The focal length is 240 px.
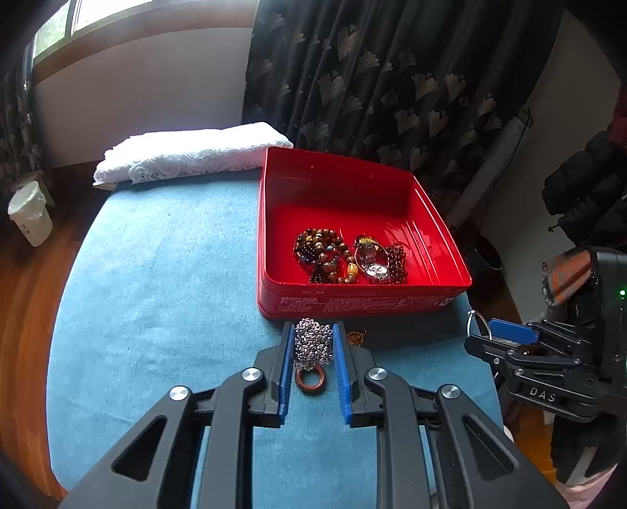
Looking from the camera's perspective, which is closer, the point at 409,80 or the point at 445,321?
the point at 445,321

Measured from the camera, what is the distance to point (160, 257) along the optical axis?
237 mm

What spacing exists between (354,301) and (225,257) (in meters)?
0.149

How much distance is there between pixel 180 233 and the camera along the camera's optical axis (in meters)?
0.263

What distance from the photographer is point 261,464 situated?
0.148 m

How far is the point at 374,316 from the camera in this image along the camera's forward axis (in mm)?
259

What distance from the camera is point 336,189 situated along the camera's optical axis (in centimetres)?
38.1

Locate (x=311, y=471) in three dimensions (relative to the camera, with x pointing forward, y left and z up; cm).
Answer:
(15.2, 0.2, -17.9)

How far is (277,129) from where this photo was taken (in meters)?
0.788

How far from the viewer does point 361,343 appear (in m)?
0.237

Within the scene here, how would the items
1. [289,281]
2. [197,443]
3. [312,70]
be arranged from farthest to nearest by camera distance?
[312,70], [289,281], [197,443]

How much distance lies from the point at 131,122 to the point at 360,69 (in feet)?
3.186

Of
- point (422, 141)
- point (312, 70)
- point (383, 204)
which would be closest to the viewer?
point (383, 204)

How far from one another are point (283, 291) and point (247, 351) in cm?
7.2

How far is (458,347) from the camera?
0.265 m

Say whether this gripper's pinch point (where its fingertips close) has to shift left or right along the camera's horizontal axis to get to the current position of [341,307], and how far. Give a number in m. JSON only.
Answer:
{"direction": "right", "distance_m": 0.027}

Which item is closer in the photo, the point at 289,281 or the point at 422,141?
the point at 289,281

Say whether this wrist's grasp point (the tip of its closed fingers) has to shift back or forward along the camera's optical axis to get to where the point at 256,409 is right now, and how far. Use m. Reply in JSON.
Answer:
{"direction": "back", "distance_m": 0.065}

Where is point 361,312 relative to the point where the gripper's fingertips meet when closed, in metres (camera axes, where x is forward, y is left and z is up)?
(0.112, -0.050, -0.013)

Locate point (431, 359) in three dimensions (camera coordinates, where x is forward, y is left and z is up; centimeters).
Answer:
(24.7, -14.1, -11.1)

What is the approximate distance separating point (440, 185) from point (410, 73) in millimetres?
606

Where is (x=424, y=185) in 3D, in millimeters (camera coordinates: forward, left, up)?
(1129, -591, 429)

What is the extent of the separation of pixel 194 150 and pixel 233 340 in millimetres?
286

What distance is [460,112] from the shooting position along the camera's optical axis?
0.781 metres

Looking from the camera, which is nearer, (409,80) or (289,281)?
(289,281)

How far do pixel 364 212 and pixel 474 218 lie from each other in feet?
3.366

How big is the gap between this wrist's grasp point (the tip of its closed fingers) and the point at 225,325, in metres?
0.123
